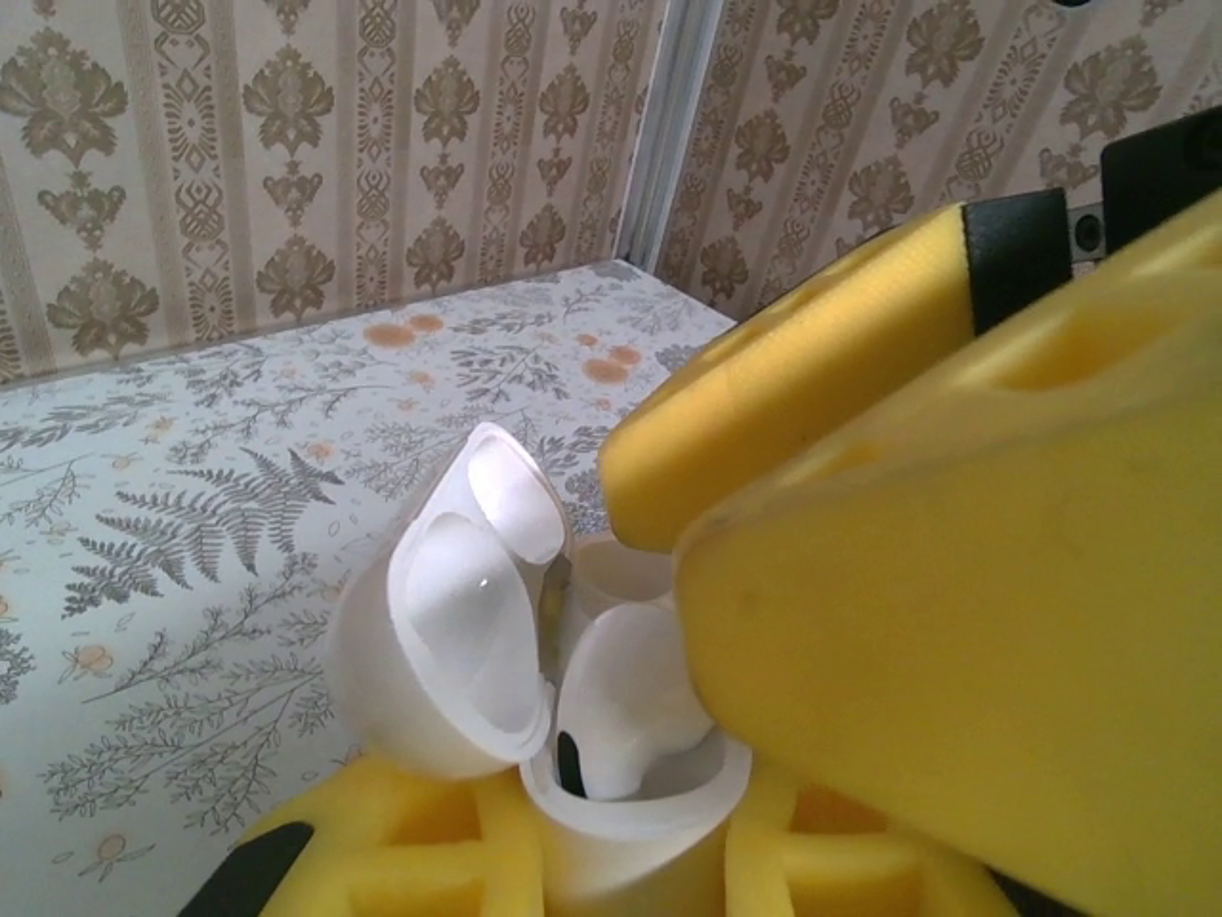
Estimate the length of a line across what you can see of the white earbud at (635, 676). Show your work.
Physical span ≈ 1.9 cm
Edge pixels: (635, 604), (635, 791)
Apparent span = 791 - 604 = 187 px
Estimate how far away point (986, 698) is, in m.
0.04
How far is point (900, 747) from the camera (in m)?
0.04
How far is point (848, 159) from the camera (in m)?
0.72
